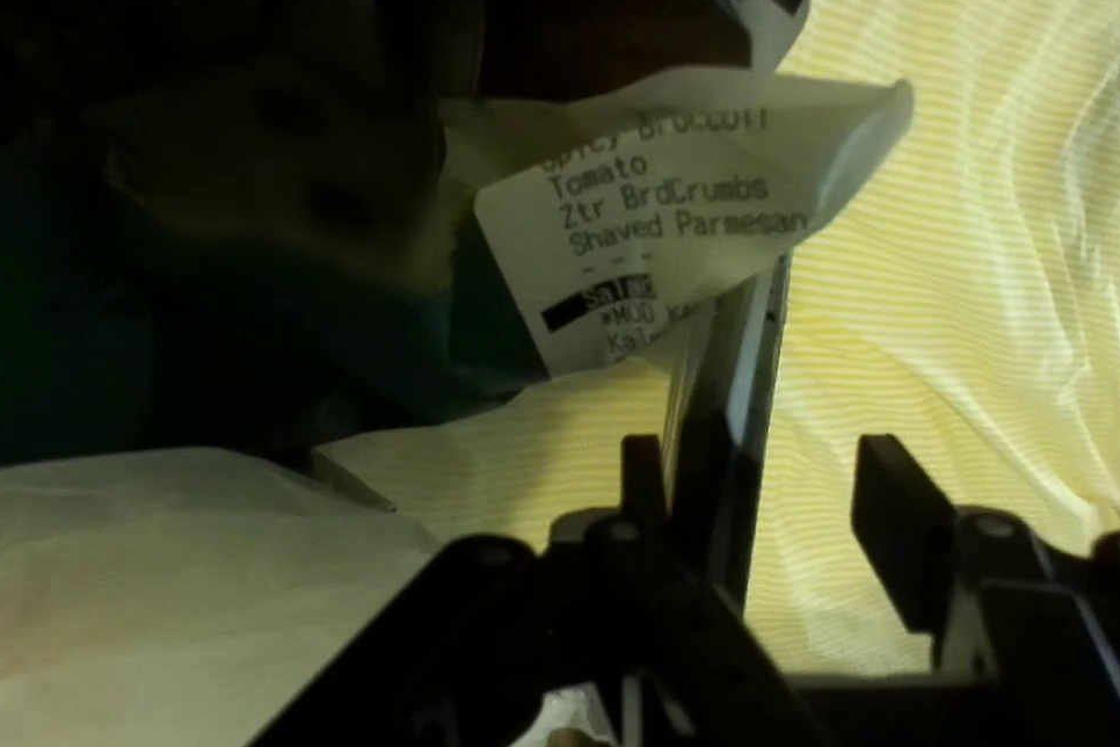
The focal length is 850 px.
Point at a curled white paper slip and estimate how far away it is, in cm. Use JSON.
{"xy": [631, 227], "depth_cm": 15.4}
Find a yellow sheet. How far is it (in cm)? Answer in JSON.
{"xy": [1068, 299], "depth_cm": 69.7}
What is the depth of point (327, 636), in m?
0.156
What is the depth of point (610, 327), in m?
0.170
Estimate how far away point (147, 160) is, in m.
0.143
